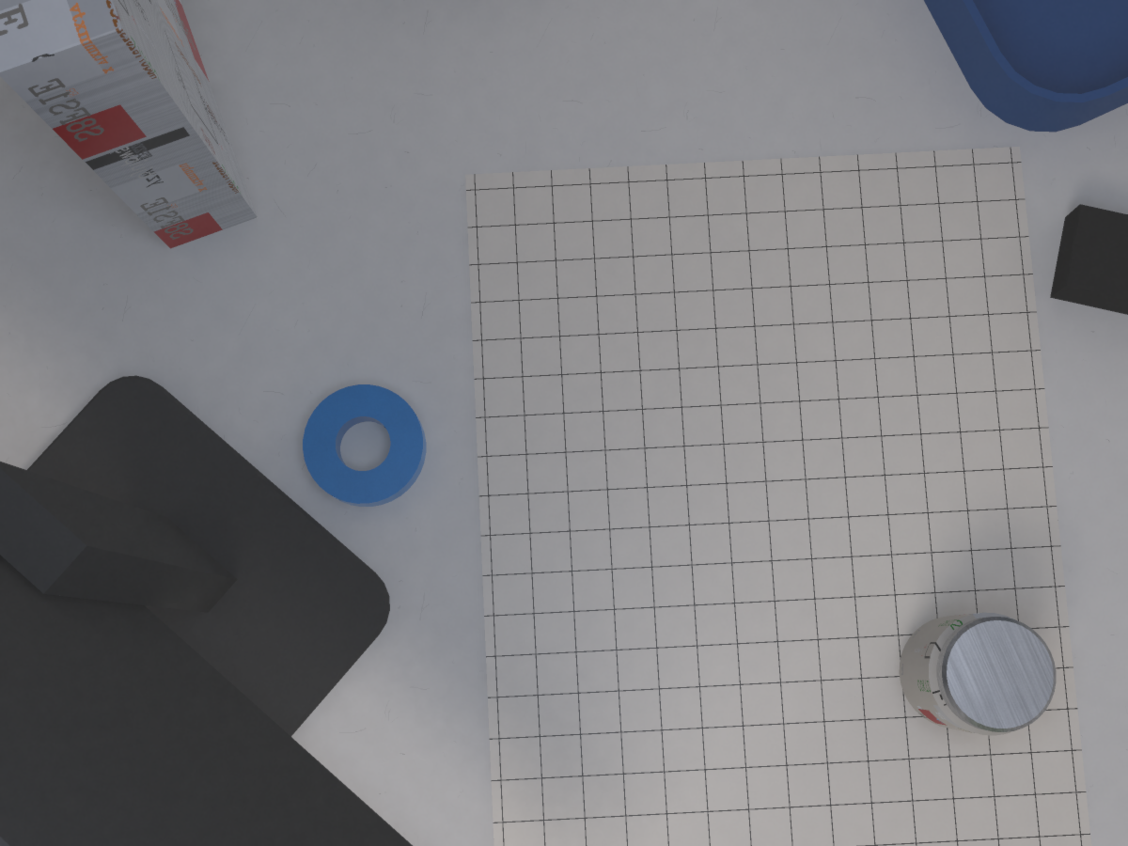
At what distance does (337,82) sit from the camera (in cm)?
91.3

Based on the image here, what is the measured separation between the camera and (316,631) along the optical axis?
0.85 meters

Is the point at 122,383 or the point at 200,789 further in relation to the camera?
the point at 122,383

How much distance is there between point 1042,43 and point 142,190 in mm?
545

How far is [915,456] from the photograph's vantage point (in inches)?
34.42

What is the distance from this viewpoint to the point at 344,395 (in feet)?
2.83

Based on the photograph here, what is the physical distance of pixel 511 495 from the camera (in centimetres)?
87.2

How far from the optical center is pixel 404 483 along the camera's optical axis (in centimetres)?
85.5

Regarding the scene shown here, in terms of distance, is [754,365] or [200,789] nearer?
[200,789]

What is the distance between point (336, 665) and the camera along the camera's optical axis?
2.783ft

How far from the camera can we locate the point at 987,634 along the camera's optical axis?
763mm

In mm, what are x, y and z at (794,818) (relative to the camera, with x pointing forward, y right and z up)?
(843, 131, -225)

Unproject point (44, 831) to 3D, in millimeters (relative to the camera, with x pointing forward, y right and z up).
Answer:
(371, -130, -102)

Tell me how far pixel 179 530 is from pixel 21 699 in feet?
1.32

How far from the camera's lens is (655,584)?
2.832 ft

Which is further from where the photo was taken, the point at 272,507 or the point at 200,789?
the point at 272,507

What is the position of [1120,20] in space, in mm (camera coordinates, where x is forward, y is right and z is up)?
(914, 343, 248)

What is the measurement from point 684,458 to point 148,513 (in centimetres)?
30.7

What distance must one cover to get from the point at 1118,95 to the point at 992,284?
13.0 centimetres

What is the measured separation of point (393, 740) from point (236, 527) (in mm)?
153

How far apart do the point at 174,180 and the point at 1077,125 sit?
1.762 feet
